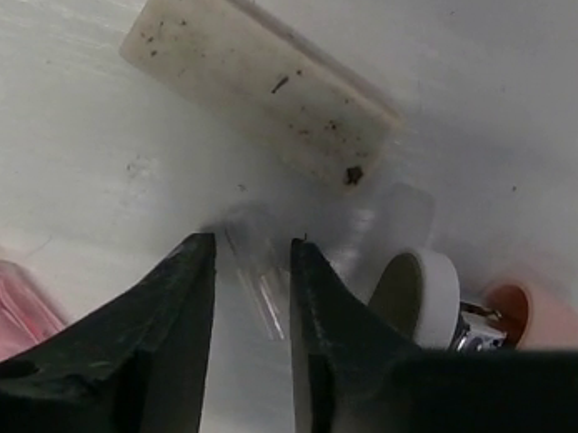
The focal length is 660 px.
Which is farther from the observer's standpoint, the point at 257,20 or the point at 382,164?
the point at 382,164

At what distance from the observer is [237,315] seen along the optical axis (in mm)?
161

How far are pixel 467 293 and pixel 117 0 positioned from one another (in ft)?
0.339

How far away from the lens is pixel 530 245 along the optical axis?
15.3 cm

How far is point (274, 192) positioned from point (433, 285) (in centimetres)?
4.0

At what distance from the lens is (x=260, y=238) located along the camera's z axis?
0.497ft

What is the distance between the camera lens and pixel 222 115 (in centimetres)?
12.7

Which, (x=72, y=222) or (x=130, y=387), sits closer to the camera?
(x=130, y=387)

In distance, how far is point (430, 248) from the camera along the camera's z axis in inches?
6.03

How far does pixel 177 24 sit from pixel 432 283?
0.237 feet

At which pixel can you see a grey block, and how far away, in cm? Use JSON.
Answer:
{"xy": [259, 75], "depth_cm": 12.3}

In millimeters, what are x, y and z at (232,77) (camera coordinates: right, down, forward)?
(-11, -26, 123)

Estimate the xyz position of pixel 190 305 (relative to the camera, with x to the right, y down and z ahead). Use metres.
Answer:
(-0.017, 0.015, 0.114)

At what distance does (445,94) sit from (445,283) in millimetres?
39

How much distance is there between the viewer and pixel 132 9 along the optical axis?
126 millimetres

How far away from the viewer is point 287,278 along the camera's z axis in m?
0.156

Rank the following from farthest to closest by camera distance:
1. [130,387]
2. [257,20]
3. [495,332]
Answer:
[495,332]
[257,20]
[130,387]

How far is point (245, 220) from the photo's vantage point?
14.9 centimetres
